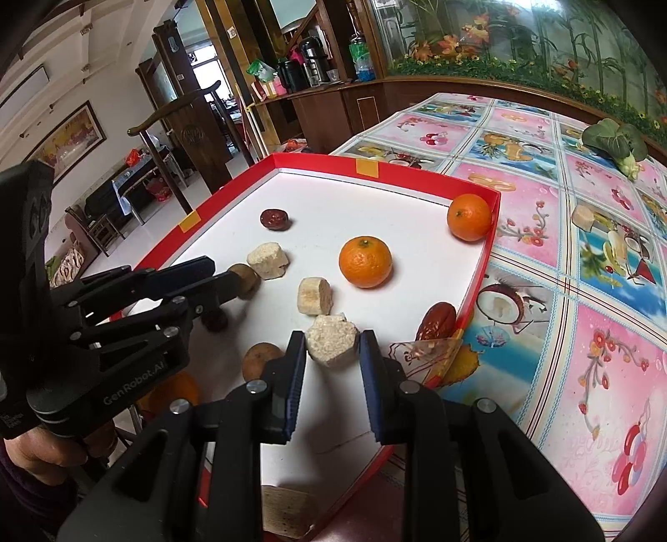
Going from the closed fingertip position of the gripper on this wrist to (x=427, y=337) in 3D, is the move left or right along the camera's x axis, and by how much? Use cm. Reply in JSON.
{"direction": "right", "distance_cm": 4.7}

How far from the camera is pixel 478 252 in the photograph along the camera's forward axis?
0.516ft

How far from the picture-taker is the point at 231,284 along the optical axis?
15.0 cm

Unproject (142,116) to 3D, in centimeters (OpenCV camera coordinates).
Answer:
(-328.0, -275.4, 291.9)

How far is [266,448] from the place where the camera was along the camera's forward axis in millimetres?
107

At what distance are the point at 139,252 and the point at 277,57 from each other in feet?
7.47

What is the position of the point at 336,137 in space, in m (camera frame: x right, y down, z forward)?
(0.036, -0.841, 1.420)

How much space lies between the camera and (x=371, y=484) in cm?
8.9

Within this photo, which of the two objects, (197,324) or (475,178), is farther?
(475,178)

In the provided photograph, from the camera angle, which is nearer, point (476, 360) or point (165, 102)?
point (476, 360)

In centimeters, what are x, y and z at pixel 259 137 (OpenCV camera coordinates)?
(-57.6, -111.1, 181.0)

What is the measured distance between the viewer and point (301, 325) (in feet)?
0.50

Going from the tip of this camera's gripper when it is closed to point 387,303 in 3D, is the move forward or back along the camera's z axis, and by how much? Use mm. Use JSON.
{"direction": "forward", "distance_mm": 20}

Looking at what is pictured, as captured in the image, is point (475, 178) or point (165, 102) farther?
point (165, 102)

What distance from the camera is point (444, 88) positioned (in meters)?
0.91

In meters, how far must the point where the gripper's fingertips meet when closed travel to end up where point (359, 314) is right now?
0.03

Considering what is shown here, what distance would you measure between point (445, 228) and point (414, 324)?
0.09m

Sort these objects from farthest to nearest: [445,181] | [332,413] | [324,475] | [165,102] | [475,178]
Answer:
[165,102], [475,178], [445,181], [332,413], [324,475]

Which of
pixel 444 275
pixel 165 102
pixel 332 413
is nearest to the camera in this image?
pixel 332 413

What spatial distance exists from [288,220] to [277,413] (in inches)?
7.17

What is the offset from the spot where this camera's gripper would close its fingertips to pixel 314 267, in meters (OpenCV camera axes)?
(-0.012, -0.042, 0.052)

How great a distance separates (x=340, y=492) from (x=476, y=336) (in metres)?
0.11

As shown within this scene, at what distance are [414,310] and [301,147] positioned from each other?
1734mm

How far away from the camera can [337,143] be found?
1459 mm

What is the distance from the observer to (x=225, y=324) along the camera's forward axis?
16.3cm

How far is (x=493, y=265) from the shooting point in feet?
0.50

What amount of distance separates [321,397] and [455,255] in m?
0.12
